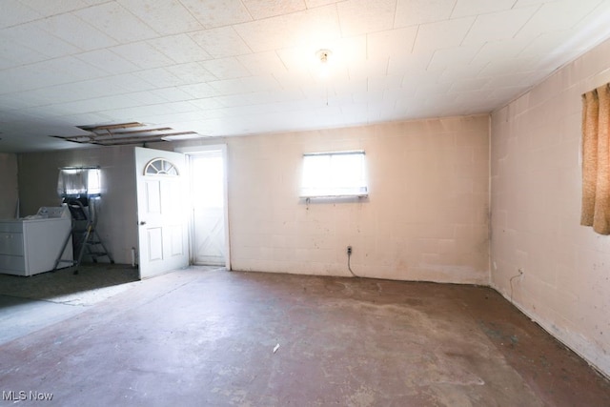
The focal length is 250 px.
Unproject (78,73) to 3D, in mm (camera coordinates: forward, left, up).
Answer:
(2084, 1917, 1098)

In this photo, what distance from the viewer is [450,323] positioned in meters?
2.49

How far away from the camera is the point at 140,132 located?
13.5 ft

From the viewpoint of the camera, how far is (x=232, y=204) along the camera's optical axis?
4.37 meters

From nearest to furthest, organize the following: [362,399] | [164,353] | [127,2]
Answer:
[127,2] → [362,399] → [164,353]

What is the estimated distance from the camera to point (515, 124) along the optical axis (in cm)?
279

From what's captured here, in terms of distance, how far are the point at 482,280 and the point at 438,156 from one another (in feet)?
6.02

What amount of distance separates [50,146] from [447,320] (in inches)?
287

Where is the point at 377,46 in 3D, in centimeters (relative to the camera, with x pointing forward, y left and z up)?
(176, -52, 113)

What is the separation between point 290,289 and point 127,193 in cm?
389

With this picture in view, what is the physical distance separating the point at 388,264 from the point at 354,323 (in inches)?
57.8

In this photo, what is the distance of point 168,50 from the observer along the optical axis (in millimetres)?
1759

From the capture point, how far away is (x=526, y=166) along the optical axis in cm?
261

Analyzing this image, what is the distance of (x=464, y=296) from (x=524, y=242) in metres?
0.94

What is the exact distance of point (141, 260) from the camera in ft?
12.9

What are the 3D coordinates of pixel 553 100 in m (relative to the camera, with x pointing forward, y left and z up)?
(2.24, -2.26, 0.94)

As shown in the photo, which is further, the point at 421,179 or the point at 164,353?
the point at 421,179

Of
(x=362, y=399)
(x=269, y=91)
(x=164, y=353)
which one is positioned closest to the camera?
(x=362, y=399)

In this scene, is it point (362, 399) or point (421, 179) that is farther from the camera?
point (421, 179)

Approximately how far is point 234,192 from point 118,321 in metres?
2.38

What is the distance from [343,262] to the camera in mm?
3910

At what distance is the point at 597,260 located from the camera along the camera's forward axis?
1.84 metres

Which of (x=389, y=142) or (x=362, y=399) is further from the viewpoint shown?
(x=389, y=142)
